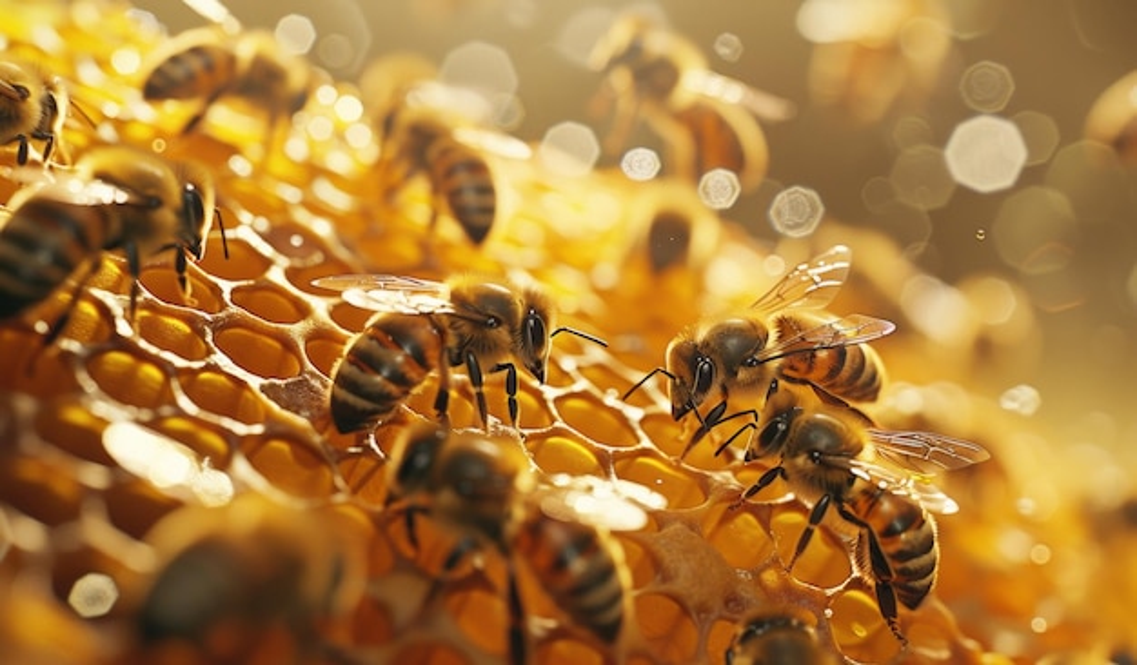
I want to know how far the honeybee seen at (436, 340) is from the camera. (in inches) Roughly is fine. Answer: 4 inches.
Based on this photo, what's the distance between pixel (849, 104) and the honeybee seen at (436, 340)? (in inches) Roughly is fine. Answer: 3 inches.
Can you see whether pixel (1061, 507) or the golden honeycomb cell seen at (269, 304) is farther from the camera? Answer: Pixel (1061, 507).
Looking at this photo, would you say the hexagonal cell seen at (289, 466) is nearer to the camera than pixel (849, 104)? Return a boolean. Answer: True
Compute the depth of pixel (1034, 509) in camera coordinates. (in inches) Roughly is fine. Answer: 5 inches.
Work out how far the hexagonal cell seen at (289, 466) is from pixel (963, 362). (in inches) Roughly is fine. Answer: 3 inches.
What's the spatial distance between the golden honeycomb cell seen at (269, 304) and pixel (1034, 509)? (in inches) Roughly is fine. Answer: 2 inches.
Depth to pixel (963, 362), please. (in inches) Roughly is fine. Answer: 6 inches.
